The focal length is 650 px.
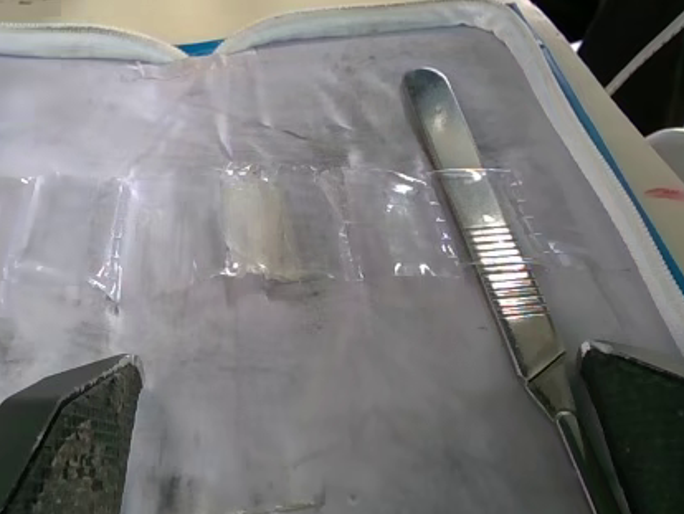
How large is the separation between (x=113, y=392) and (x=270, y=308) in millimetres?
32

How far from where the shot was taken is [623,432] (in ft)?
0.277

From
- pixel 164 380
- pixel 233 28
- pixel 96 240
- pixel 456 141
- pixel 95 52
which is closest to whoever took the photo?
pixel 164 380

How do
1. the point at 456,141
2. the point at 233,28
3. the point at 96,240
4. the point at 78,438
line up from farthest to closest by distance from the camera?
the point at 233,28 → the point at 456,141 → the point at 96,240 → the point at 78,438

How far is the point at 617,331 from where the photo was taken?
0.108 metres

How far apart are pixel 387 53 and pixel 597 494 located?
0.395 feet

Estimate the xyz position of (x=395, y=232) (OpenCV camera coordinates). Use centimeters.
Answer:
(1.0, -0.5, 12.4)

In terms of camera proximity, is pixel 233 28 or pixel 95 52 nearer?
pixel 95 52

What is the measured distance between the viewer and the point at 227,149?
14.1cm

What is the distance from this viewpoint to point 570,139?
0.474ft

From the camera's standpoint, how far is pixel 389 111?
0.500 ft

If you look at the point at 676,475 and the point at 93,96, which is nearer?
the point at 676,475

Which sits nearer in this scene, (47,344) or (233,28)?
(47,344)

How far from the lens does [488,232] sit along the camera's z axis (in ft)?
0.407

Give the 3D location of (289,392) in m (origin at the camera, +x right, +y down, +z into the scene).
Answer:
(-0.008, 0.021, 0.098)

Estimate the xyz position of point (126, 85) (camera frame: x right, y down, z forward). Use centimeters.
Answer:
(-5.3, -4.2, 15.9)

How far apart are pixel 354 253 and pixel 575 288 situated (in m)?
0.039

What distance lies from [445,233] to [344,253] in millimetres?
20

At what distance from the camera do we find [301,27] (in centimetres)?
18.0

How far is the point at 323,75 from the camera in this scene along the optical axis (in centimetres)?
16.4

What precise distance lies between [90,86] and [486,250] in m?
0.103

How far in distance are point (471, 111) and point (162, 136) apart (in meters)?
0.070

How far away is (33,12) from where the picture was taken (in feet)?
0.670
